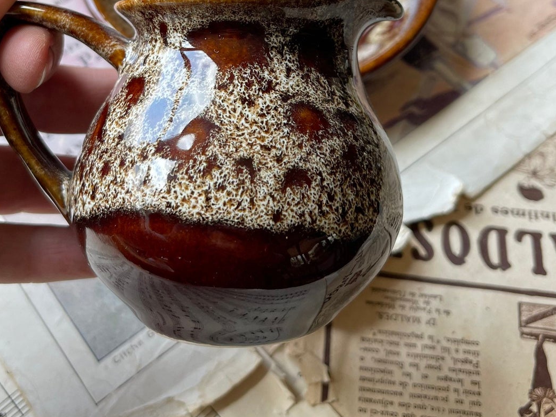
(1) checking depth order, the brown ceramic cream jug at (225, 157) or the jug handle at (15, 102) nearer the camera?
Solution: It looks like the brown ceramic cream jug is nearer.
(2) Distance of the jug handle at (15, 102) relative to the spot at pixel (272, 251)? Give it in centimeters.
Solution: That's roughly 9.1 cm.
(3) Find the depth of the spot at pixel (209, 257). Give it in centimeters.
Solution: Looks like 26.9 cm.
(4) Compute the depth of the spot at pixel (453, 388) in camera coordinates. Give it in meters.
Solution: Approximately 0.347 m.
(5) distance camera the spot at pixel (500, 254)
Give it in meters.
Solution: Roughly 0.377 m.
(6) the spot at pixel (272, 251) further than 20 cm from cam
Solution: yes
